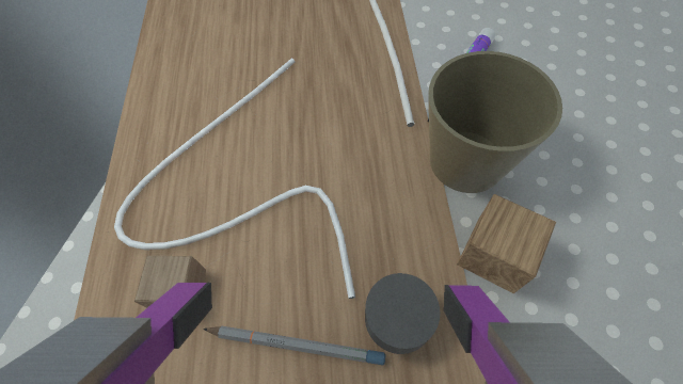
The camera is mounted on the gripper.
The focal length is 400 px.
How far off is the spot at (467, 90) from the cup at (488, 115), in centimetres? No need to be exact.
Approx. 3 centimetres
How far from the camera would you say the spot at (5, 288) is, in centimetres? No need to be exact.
Approx. 92 centimetres
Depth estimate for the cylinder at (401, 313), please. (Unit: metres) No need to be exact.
Approx. 0.25 metres
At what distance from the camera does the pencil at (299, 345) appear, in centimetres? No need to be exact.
Approx. 26 centimetres
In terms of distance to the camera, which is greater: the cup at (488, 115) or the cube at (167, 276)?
The cup
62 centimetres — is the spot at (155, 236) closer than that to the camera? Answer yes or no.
Yes
